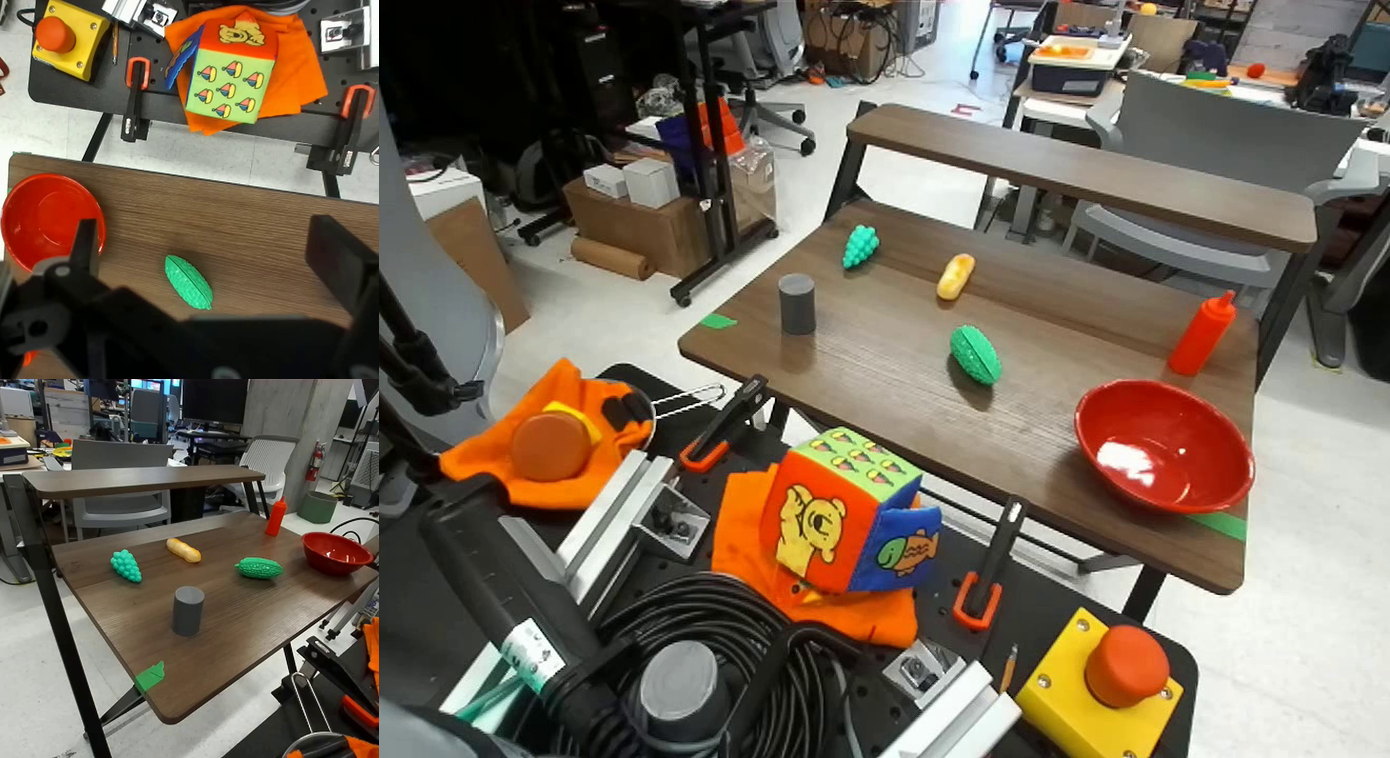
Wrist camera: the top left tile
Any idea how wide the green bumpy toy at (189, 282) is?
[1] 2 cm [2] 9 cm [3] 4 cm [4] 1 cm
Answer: 3
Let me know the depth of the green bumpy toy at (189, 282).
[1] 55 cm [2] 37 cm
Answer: 1
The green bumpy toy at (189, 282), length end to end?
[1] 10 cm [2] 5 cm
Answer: 1
